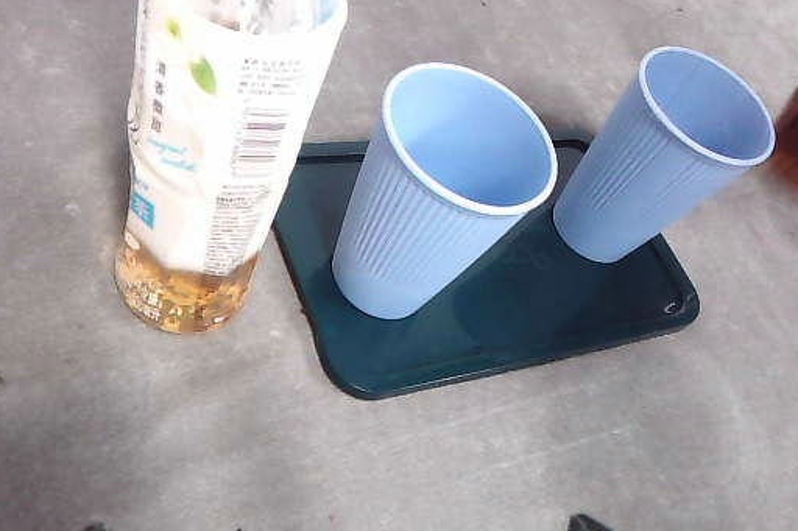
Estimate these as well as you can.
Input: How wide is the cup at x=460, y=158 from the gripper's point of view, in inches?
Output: roughly 2.9 inches
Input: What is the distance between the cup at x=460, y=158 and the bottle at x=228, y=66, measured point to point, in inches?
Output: roughly 6.7 inches
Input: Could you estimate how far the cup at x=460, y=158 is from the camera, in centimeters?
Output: roughly 35.6 centimeters
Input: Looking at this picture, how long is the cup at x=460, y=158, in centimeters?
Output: roughly 12.1 centimeters
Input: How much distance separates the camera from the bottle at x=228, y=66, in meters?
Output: roughly 0.216 meters
